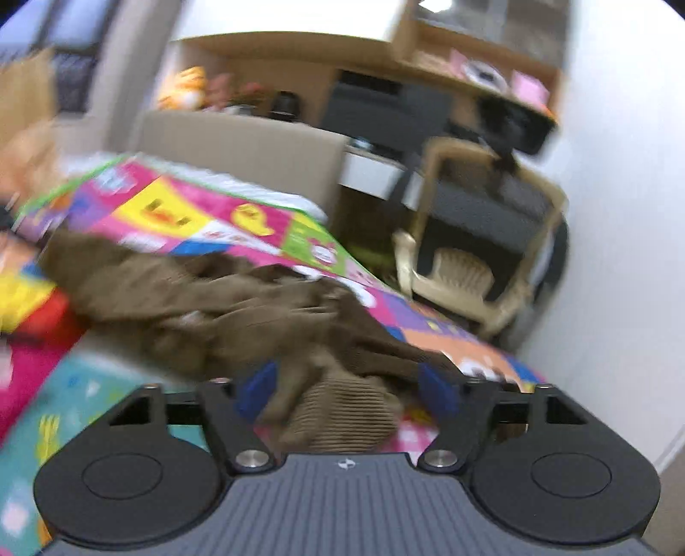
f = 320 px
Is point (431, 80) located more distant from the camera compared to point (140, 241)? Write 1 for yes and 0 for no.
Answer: 1
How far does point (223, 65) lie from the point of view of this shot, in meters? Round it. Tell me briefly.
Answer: It's roughly 1.7 m from the lens.
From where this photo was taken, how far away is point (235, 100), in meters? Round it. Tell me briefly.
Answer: Close to 1.5 m.
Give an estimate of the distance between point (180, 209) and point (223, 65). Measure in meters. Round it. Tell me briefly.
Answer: Roughly 1.9 m.
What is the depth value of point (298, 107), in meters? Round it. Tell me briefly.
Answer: The camera is 1.7 m from point (298, 107).
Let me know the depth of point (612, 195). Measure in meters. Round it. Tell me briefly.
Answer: 0.6 m, roughly.
